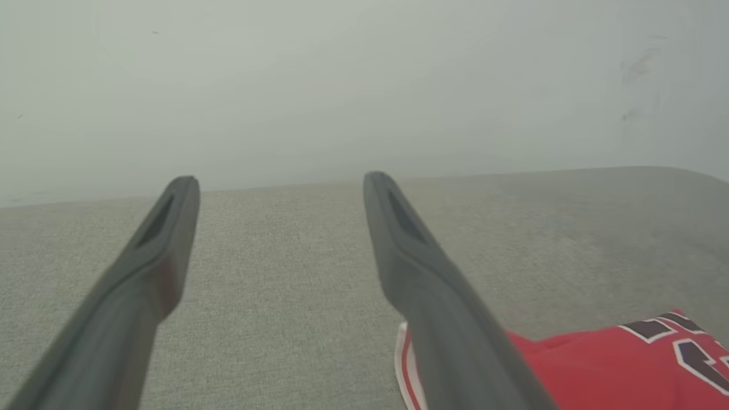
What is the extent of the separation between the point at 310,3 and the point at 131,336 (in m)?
0.606

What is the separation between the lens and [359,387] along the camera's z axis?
27.1cm

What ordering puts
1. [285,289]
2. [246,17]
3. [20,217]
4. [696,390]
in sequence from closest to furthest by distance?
[696,390] < [285,289] < [20,217] < [246,17]

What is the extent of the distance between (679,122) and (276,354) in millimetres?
967

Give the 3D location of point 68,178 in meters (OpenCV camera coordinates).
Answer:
(-0.470, -0.039, 0.606)

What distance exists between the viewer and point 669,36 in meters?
0.793

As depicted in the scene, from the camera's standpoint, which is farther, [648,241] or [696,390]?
[648,241]

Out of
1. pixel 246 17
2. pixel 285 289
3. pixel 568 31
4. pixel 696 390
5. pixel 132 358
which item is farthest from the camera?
pixel 568 31

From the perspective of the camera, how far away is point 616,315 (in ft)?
1.153

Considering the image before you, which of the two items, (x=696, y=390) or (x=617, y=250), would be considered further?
(x=617, y=250)

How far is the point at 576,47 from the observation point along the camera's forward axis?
0.748 metres

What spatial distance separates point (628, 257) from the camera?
42.1 centimetres

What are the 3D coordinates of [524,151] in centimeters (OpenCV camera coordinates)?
(29.8, -10.3, 83.0)

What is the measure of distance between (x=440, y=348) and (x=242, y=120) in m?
0.625

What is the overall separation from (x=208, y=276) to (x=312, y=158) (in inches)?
15.68

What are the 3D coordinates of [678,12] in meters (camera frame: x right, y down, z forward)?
(0.554, -0.341, 0.772)

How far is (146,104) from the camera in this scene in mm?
583

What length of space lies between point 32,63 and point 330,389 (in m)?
0.592

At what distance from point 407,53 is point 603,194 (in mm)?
333

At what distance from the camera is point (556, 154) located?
0.855 metres

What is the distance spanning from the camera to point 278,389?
262 millimetres

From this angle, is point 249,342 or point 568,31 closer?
point 249,342

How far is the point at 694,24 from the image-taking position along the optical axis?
31.35 inches
